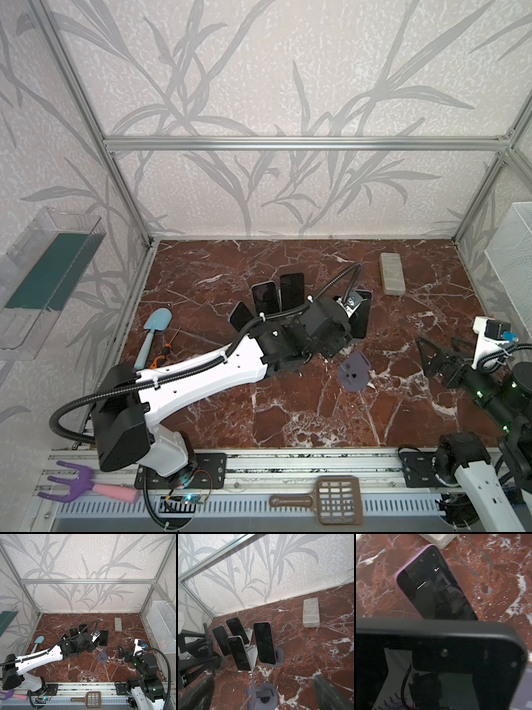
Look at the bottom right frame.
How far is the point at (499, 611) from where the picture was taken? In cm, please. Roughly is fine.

34 centimeters

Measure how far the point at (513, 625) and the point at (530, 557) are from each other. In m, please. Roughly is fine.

0.14 meters

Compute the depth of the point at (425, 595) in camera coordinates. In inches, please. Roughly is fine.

9 inches

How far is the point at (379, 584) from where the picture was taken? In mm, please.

407 millimeters

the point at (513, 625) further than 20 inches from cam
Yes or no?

no

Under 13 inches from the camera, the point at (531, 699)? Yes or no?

yes

